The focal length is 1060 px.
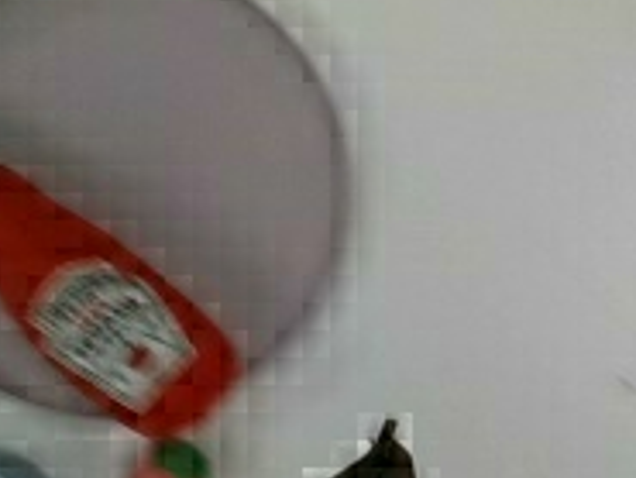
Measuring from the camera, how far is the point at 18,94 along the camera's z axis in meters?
0.576

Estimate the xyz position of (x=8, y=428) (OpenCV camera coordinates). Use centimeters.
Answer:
(-16.3, 10.0, 56.3)

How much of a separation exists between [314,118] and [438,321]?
12.9 cm

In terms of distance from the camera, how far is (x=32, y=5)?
577 millimetres

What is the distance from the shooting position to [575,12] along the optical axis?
23.14 inches

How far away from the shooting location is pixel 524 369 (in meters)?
0.573

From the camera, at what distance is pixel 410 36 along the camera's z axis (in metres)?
0.584

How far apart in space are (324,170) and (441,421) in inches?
5.92

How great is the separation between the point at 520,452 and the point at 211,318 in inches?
7.21

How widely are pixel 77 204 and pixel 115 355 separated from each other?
9.3 cm

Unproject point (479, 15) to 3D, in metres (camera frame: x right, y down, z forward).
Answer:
(0.089, -0.122, 0.586)

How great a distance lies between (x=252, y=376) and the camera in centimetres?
57.1

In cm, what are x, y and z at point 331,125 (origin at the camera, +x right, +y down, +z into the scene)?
(0.8, -6.1, 57.8)

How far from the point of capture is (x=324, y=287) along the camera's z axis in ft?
1.887

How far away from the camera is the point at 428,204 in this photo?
1.895 feet

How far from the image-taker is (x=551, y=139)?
0.582 m

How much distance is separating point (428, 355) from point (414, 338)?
0.012m

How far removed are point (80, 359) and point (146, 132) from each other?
0.434 feet
